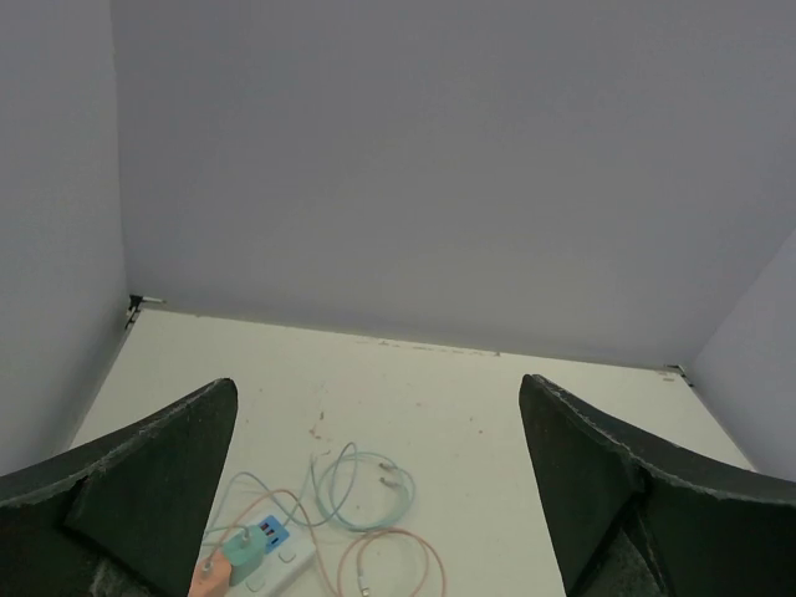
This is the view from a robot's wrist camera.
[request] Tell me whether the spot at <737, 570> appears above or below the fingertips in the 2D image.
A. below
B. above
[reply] A
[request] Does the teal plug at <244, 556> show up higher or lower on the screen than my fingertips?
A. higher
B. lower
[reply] B
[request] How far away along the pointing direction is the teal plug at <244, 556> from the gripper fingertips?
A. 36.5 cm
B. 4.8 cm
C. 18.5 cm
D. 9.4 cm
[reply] B
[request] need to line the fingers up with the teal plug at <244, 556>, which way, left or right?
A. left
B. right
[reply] A
